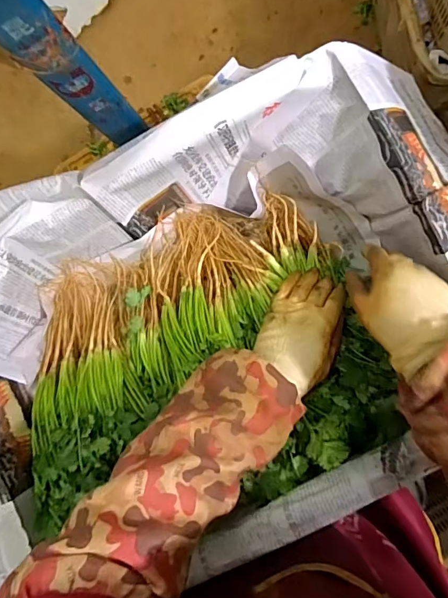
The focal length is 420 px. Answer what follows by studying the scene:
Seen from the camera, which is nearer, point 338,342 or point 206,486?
point 206,486

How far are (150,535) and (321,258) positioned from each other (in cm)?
35.3

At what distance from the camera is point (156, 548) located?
33.9 centimetres

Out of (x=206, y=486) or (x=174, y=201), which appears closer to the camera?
(x=206, y=486)

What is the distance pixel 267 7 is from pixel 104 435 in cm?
139.5

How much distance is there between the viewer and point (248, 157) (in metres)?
0.511

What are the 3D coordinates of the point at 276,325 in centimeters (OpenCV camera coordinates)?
(6.0, 2.7, 46.5)

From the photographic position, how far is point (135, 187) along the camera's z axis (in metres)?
0.488

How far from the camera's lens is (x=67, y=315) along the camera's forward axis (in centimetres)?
59.1

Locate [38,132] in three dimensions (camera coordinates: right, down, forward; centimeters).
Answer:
(-56.8, -52.0, 131.4)

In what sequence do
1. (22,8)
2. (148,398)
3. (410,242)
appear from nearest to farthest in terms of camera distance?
(22,8), (410,242), (148,398)

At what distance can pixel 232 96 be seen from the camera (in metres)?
0.439

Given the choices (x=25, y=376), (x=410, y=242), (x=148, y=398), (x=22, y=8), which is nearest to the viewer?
(x=22, y=8)

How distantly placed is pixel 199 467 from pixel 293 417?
101mm

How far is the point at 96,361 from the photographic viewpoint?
1.770 feet

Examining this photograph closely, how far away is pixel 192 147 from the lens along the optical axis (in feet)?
1.485

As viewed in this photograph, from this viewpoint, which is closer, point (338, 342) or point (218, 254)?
point (338, 342)

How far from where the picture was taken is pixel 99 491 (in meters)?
0.375

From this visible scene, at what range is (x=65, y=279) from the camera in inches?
22.63

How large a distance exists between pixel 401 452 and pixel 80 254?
1.427 ft

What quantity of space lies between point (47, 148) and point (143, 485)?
1246 millimetres

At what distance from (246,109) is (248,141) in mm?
59

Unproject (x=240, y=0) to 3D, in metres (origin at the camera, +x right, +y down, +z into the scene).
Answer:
(0.057, -0.981, 1.305)
